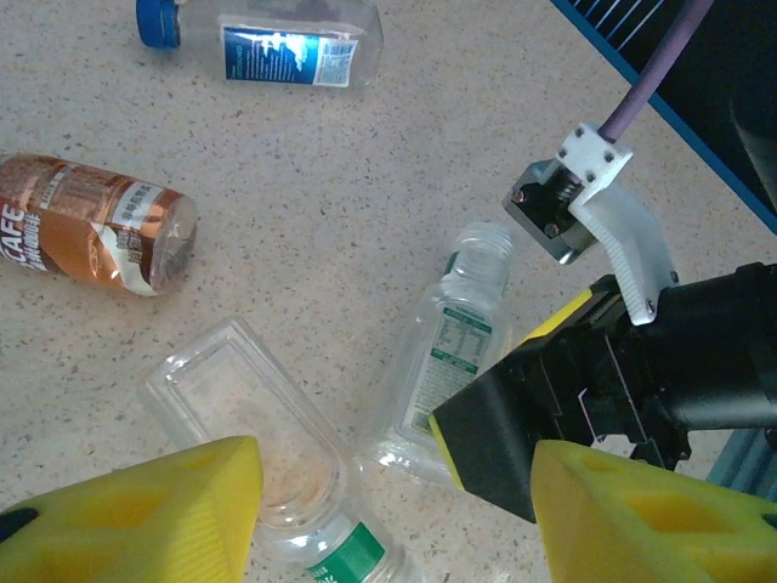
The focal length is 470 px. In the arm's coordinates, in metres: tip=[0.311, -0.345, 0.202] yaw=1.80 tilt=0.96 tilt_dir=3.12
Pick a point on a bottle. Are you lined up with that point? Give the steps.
Bottle: pixel (324, 43)
Spot straight below the gripper: (296, 492)
Gap right in the image ≈ -0.008 m (as if seen from straight overhead; perspective puts the point's pixel right of the landing spot)
Gap up in the image ≈ 0.285 m
Image right, in the arm's axes = (cos(yaw), sin(yaw)) = (cos(1.80), sin(1.80)) = (-0.227, 0.974)
Image up, in the arm's axes = (-sin(yaw), cos(yaw)) = (-0.974, -0.227)
Move = gap right × image right + gap up × image up = -0.008 × (-0.227, 0.974) + 0.285 × (-0.974, -0.227) = (-0.276, -0.072) m
Target = tip + move = (0.311, -0.345) + (-0.276, -0.072) = (0.035, -0.417) m
Length of the move = √((-0.276)² + (-0.072)²) = 0.285 m
Lined up (within 0.02 m)? 0.285 ≥ 0.02, so no
